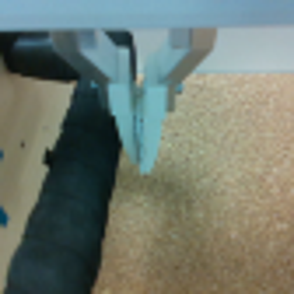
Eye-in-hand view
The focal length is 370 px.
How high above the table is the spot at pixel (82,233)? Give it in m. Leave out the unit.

0.104

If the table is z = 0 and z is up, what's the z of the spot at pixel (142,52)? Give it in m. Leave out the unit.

0.022

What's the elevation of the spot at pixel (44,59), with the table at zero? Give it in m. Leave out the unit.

0.142

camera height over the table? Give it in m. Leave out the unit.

0.279

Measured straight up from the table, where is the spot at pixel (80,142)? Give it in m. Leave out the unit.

0.113

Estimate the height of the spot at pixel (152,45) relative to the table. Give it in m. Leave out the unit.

0.031

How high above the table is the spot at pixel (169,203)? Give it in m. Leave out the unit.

0.000

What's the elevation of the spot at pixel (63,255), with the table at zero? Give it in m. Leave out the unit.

0.108

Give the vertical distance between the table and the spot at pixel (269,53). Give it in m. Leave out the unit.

0.023

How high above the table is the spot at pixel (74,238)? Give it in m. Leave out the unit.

0.106

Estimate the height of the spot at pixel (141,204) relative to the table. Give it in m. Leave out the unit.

0.000

